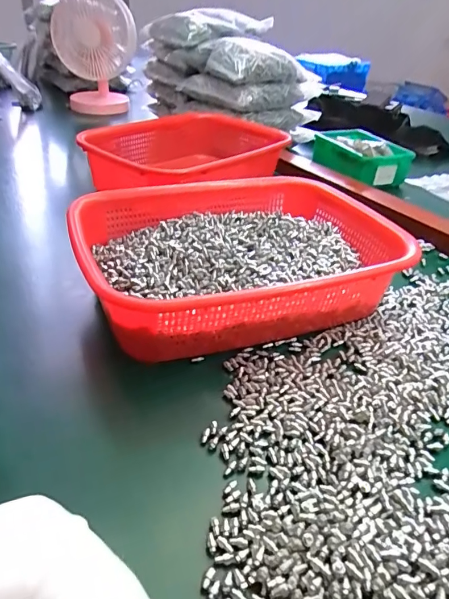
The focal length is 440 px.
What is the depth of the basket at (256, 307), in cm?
41.5
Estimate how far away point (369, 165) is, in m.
0.697
